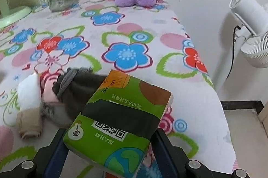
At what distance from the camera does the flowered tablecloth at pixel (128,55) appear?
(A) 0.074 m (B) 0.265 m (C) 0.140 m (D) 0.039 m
B
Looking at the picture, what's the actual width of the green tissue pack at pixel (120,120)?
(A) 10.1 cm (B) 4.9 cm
B
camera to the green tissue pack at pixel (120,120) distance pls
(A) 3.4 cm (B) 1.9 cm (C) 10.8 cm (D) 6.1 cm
C
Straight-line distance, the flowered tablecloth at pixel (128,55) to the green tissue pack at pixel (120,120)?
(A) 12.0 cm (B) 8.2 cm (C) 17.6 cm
C
